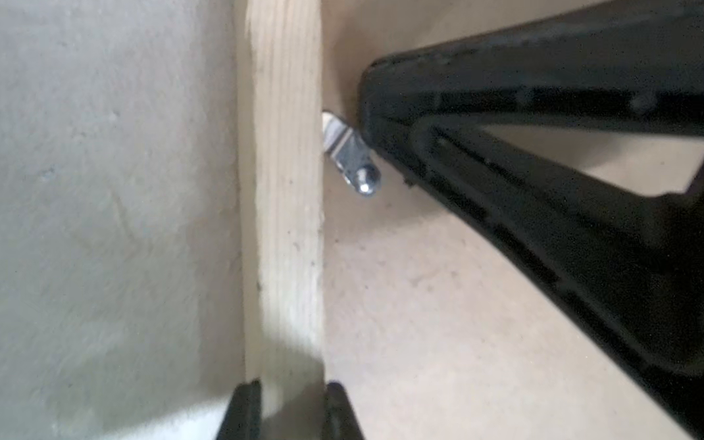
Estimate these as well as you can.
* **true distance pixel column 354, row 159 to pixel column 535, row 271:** 4.4 cm
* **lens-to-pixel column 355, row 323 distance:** 12.1 cm
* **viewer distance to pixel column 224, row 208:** 10.2 cm
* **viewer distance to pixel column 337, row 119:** 10.4 cm
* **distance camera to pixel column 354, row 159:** 10.8 cm
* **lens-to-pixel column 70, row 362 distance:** 9.6 cm
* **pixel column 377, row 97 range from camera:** 9.1 cm
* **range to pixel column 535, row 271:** 9.3 cm
